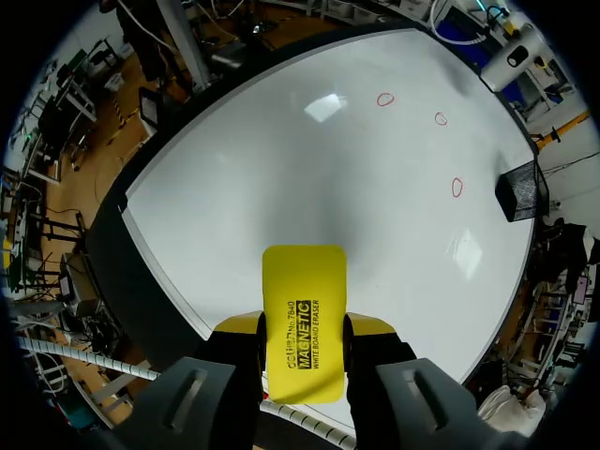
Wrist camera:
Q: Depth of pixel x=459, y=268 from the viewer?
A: 199 millimetres
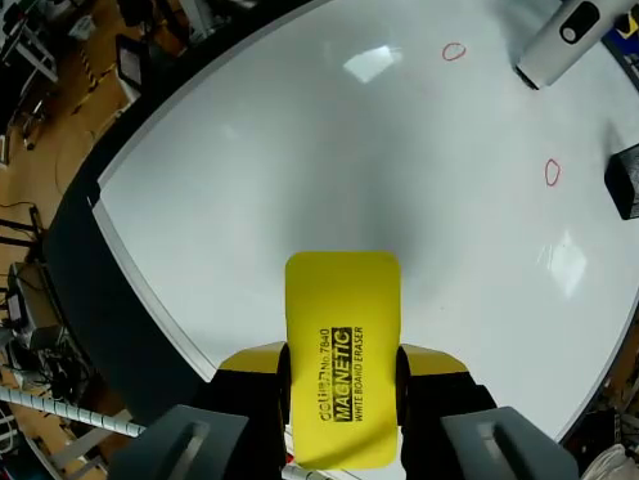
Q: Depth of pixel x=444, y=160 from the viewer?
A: 197 millimetres
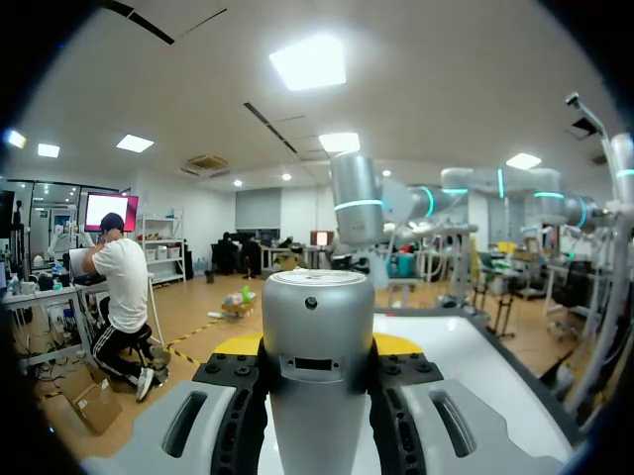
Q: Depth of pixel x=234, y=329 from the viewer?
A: 2148 millimetres
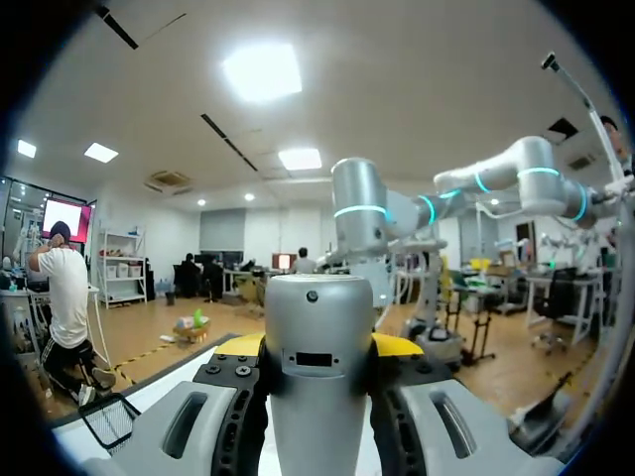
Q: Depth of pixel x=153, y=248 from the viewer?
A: 3870 millimetres
